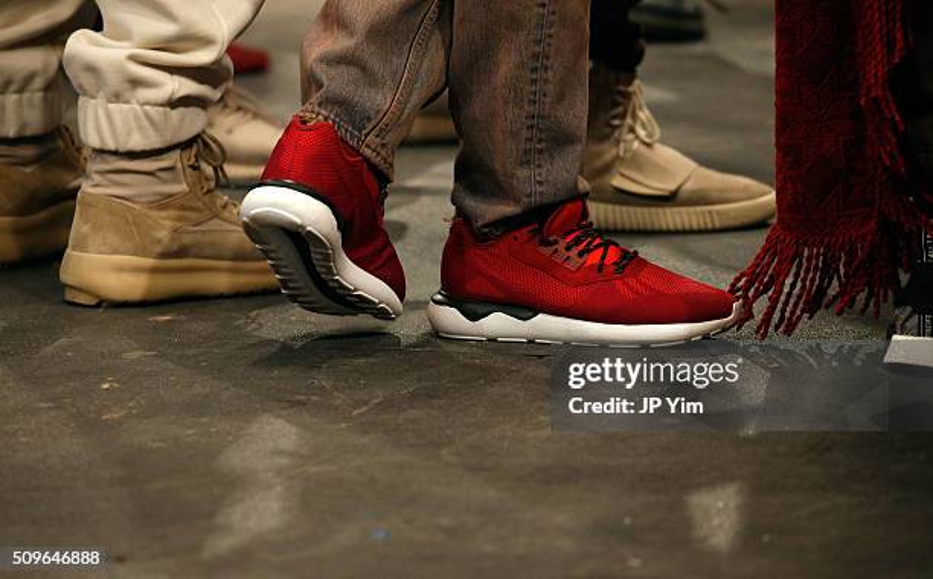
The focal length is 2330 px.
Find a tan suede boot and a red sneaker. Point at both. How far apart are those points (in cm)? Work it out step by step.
Tan suede boot: at (159, 232), depth ≈ 237.6 cm
Red sneaker: at (569, 288), depth ≈ 219.7 cm
Gap in the image plane ≈ 41.5 cm
Depth gap = 237.6 − 219.7 = 17.9 cm
Distance = √(gap in the image plane² + depth gap²) = √(41.5² + 17.9²) = 45.2 cm
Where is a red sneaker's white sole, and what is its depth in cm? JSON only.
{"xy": [558, 328], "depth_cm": 219.7}
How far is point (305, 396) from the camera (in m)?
2.057
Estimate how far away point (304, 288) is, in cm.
212.3
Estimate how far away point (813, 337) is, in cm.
221.4
